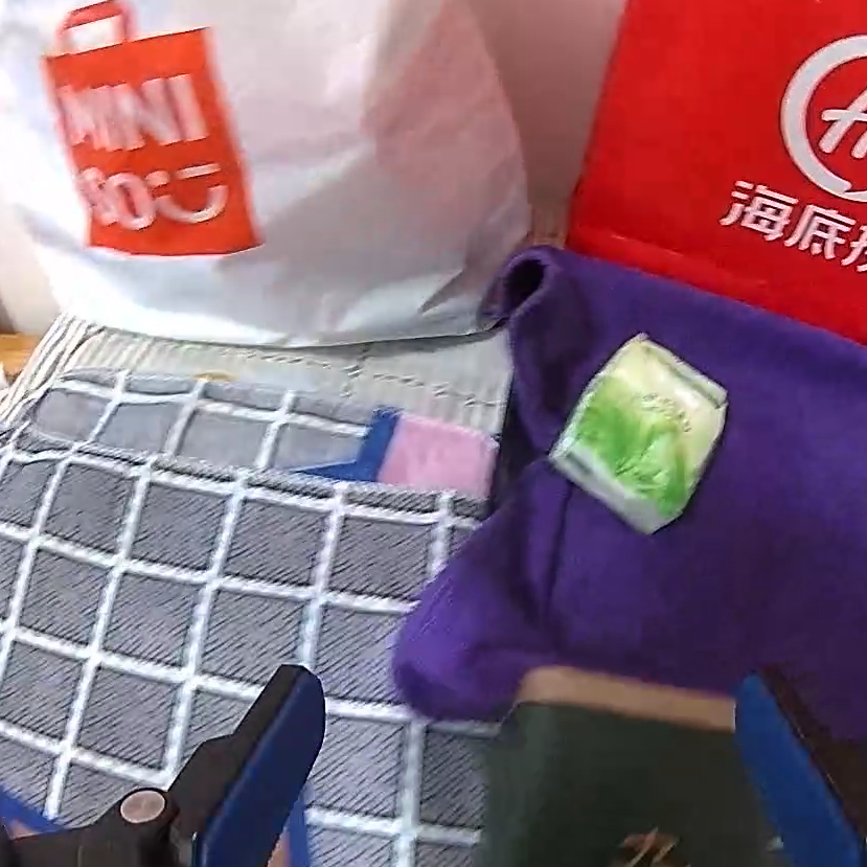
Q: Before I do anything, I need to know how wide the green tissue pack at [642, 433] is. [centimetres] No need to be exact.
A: It's about 6 centimetres across.
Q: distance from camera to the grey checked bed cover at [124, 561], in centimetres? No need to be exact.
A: Looks like 22 centimetres.
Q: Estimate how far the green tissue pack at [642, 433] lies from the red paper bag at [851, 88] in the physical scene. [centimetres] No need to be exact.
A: Looks like 18 centimetres.
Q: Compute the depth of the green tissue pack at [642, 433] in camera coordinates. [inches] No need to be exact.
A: The green tissue pack at [642, 433] sits about 10 inches away.
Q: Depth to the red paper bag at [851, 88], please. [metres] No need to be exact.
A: It's about 0.20 metres away.
